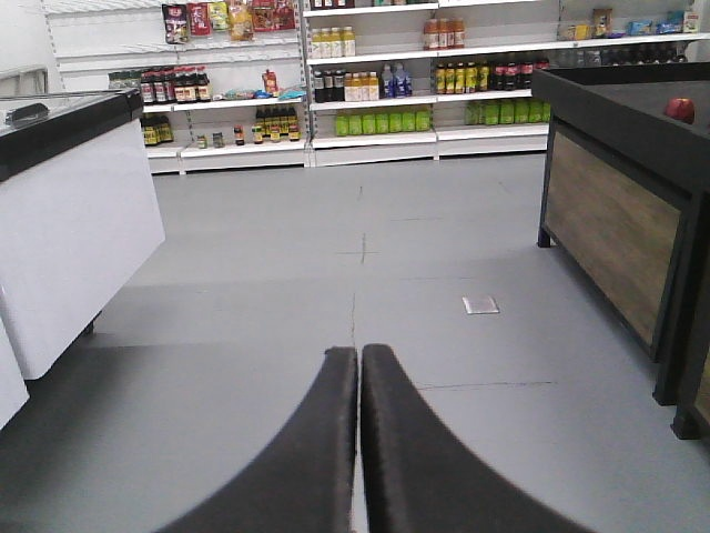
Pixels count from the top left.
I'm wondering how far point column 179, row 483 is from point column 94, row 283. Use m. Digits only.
0.56

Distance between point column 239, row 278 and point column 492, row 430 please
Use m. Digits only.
1.31

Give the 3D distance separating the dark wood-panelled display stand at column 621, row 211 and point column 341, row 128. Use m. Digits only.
2.68

